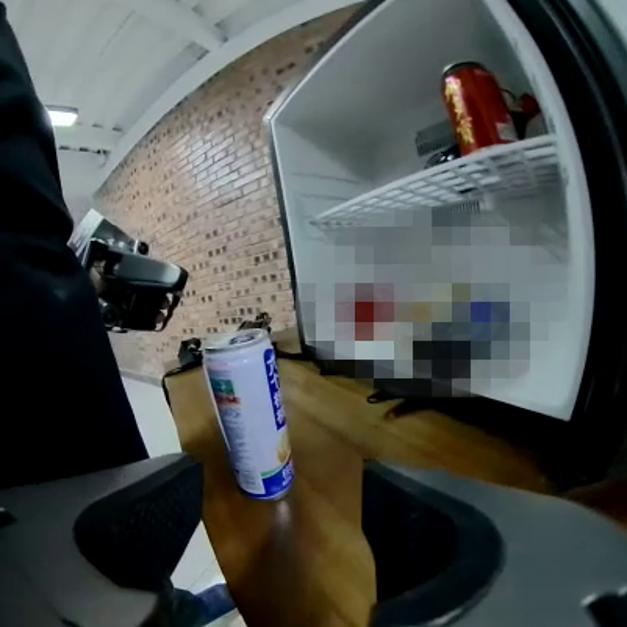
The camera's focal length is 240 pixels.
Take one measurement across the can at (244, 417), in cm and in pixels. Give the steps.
True span ≈ 5.2 cm
Opposite edges: (219, 424), (283, 408)
Span in the image = √((283 - 219)² + (424 - 408)²) = 66 px
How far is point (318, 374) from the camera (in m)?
0.43
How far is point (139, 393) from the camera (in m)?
2.58
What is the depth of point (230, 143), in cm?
122.6
